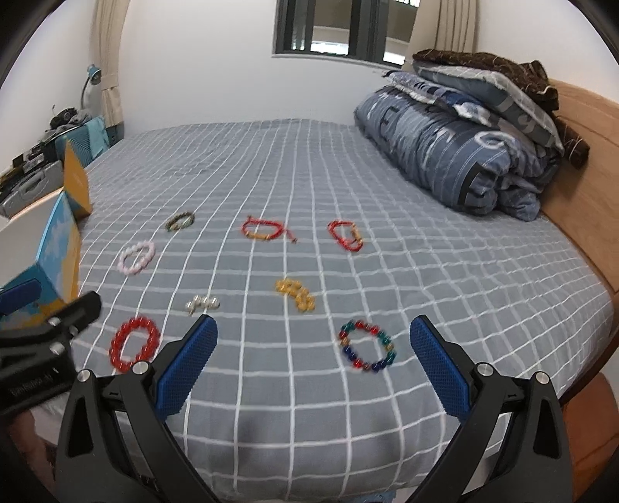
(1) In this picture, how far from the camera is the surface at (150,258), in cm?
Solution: The depth is 31.3 centimeters.
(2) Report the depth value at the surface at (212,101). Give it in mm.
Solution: Depth: 1008 millimeters.
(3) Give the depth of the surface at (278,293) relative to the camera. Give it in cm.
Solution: Depth: 29.4 centimeters.
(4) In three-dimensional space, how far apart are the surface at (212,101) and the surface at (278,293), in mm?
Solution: Somewhere around 1229 millimeters.
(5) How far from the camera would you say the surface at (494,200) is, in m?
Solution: I'd estimate 0.488 meters.
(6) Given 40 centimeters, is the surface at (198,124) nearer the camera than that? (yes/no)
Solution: no
